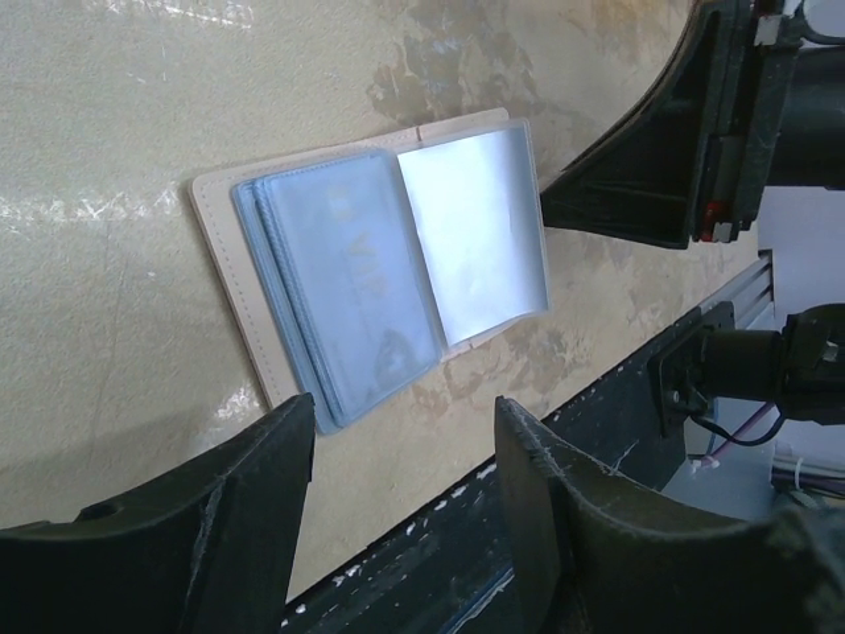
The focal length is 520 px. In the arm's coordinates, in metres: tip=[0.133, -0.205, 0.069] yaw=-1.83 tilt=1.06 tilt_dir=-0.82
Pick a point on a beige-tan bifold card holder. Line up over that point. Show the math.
Beige-tan bifold card holder: pixel (376, 256)
Spot straight below the gripper: (310, 388)
Offset right in the image ~ 0.028 m
Offset up in the image ~ 0.049 m
Image right, in the arm's axes = (cos(yaw), sin(yaw)) = (cos(-1.83), sin(-1.83)) = (-0.256, -0.967)
Image up, in the arm's axes = (-sin(yaw), cos(yaw)) = (0.967, -0.256)
Move = offset right * image right + offset up * image up = 0.028 * (-0.256, -0.967) + 0.049 * (0.967, -0.256) = (0.040, -0.040) m
Goal = tip + move = (0.133, -0.205) + (0.040, -0.040) = (0.173, -0.245) m
Length of the move = sqrt(0.040**2 + (-0.040)**2) = 0.057 m
Lined up already (within 0.02 m)? 0.057 >= 0.02, so no
